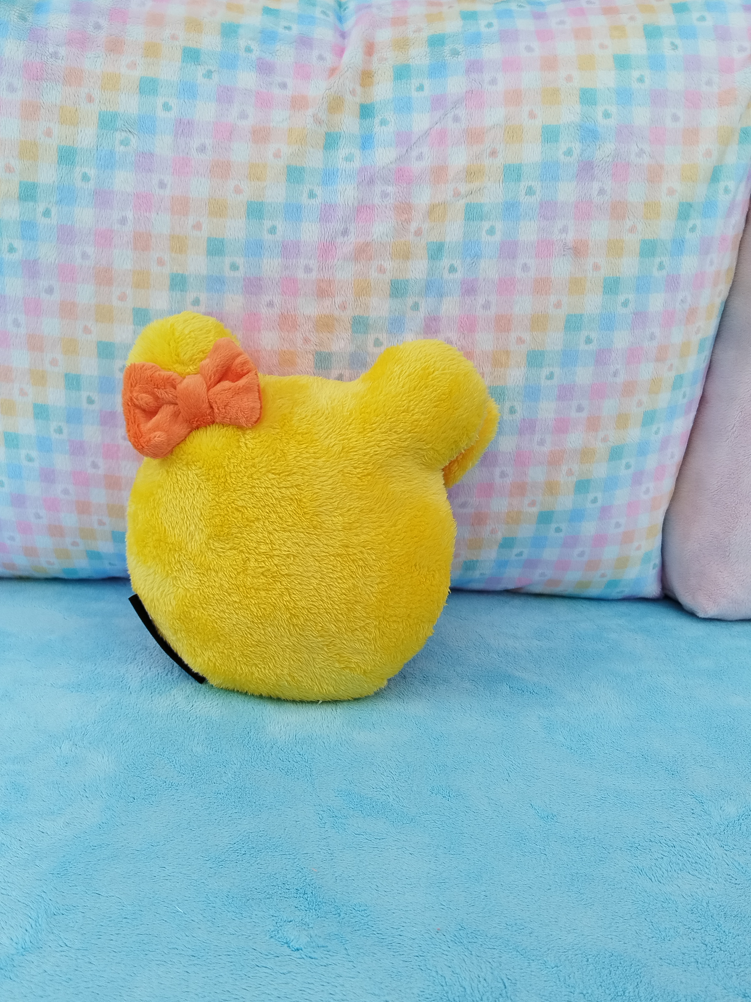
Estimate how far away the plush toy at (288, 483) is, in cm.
49.0
